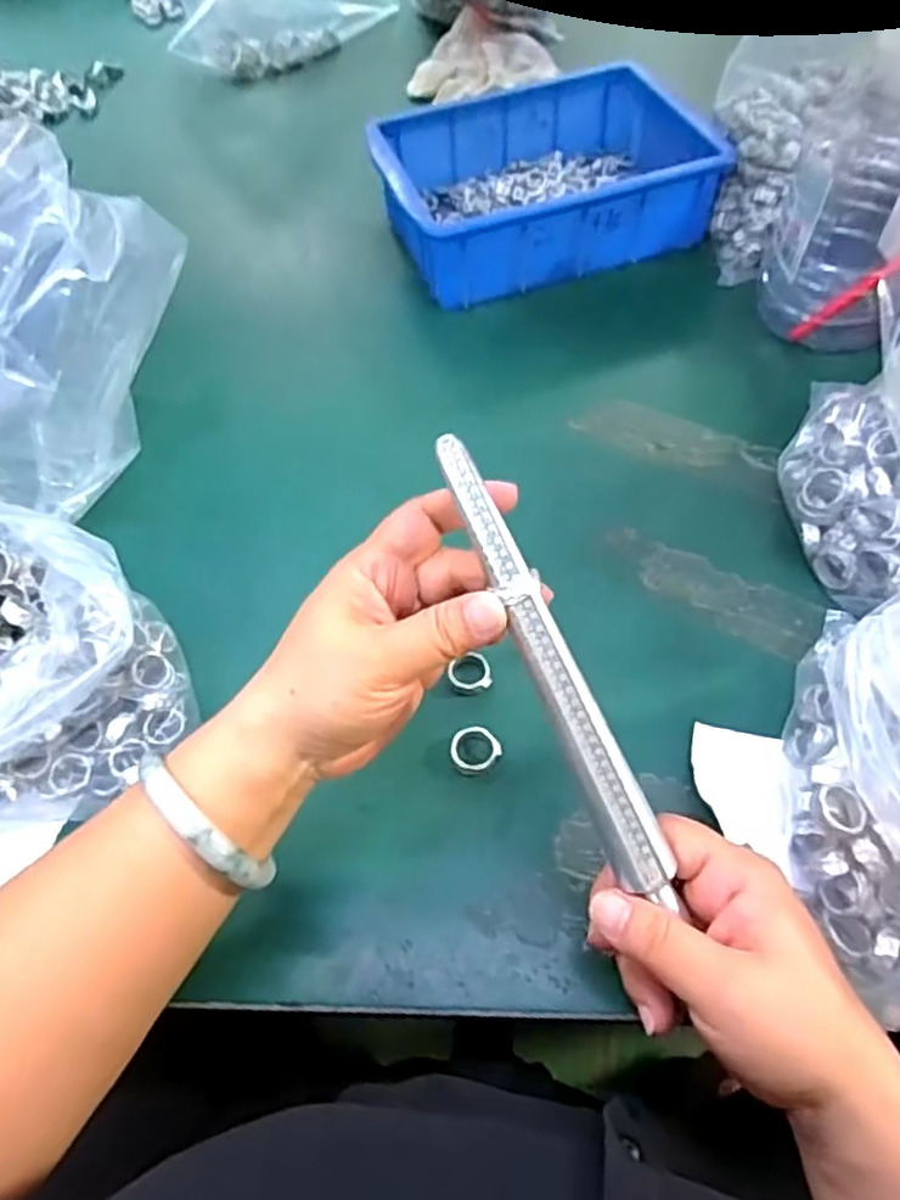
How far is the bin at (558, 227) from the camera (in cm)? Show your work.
Edges: (392, 230), (729, 142)
Physical size ≈ 27.9 cm
Apparent size = √((729 − 392)² + (230 − 142)²) = 348 px
Focal length ≈ 760 px
Depth = focal length × physical size ÷ apparent size = 760 × 27.9 ÷ 348 = 60.9 cm
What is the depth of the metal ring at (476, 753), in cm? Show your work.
Edges: (448, 751), (503, 751)
Physical size ≈ 2.7 cm
Apparent size = 503 − 448 = 55 px
Depth = focal length × physical size ÷ apparent size = 760 × 2.7 ÷ 55 = 37.3 cm
